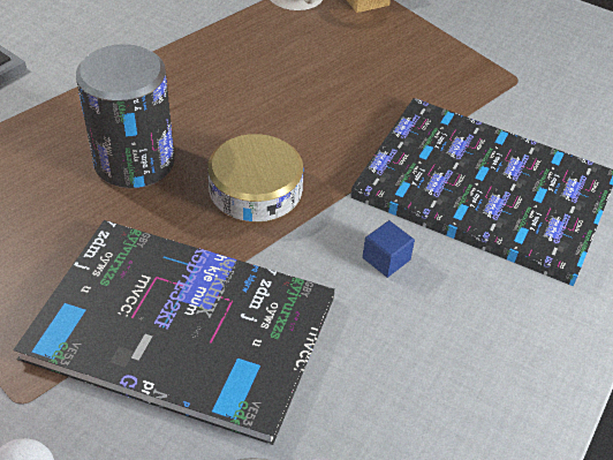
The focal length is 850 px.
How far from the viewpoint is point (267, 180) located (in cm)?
74.7

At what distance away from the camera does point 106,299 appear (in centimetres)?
68.1

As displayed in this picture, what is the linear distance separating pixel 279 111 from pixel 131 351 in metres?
0.318

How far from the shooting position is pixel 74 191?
0.776 m

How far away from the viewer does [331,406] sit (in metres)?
0.641

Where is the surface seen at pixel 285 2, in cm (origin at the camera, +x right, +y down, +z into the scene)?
(-2.4, -25.8, 97.7)

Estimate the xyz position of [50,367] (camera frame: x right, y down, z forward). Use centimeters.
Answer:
(-19.4, 10.4, 65.0)

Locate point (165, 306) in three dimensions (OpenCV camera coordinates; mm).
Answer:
(-112, 60, 679)

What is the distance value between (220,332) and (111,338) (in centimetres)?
8.3

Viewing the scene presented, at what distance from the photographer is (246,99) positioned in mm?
872

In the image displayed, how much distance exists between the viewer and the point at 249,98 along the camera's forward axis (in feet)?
2.867

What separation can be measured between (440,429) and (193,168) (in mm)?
338

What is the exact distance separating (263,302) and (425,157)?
0.229 metres

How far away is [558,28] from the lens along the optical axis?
984mm

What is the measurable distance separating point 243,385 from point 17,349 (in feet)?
0.566

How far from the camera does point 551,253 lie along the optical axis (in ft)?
2.401

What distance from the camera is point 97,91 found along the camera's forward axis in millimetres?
702
